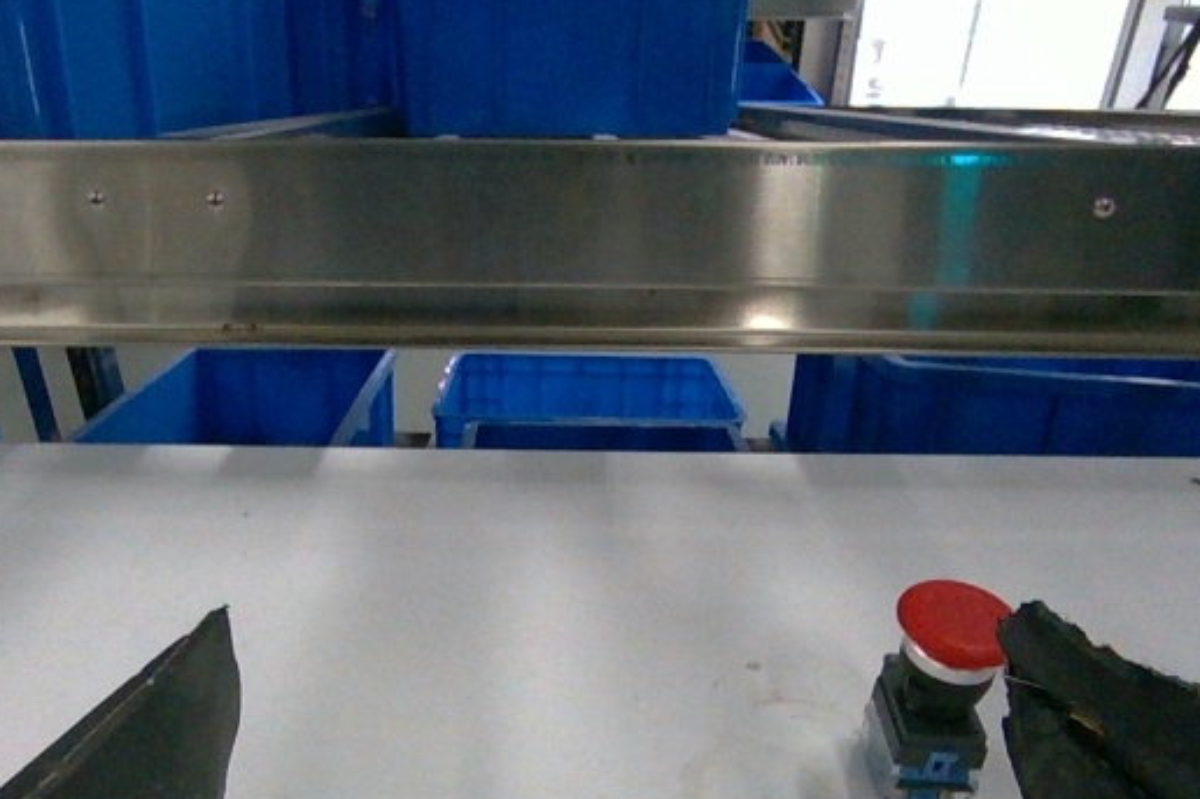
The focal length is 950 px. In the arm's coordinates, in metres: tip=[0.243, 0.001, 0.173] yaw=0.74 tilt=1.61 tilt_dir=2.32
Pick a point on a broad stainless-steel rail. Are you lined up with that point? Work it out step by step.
Broad stainless-steel rail: at (509, 236)
Spot straight below the gripper: below the image
Gap right in the image ≈ -0.020 m
Gap up in the image ≈ 0.354 m
Image right, in the arm's axes = (cos(yaw), sin(yaw)) = (cos(0.74), sin(0.74)) = (0.738, 0.674)
Image up, in the arm's axes = (-sin(yaw), cos(yaw)) = (-0.674, 0.738)
Move = gap right × image right + gap up × image up = -0.020 × (0.738, 0.674) + 0.354 × (-0.674, 0.738) = (-0.253, 0.248) m
Goal = tip + move = (0.243, 0.001) + (-0.253, 0.248) = (-0.010, 0.249) m
Length of the move = √((-0.253)² + 0.248²) = 0.354 m
Lined up (within 0.02 m)? 0.354 ≥ 0.02, so no
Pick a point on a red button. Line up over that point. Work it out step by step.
Red button: at (933, 693)
Spot straight below the gripper: below the image
Gap right in the image ≈ 0.117 m
Gap up in the image ≈ 0.149 m
Image right, in the arm's axes = (cos(yaw), sin(yaw)) = (cos(0.74), sin(0.74)) = (0.738, 0.674)
Image up, in the arm's axes = (-sin(yaw), cos(yaw)) = (-0.674, 0.738)
Move = gap right × image right + gap up × image up = 0.117 × (0.738, 0.674) + 0.149 × (-0.674, 0.738) = (-0.014, 0.189) m
Goal = tip + move = (0.243, 0.001) + (-0.014, 0.189) = (0.229, 0.190) m
Length of the move = √((-0.014)² + 0.189²) = 0.190 m
Lined up before moving (within 0.02 m)? 0.190 ≥ 0.02, so no
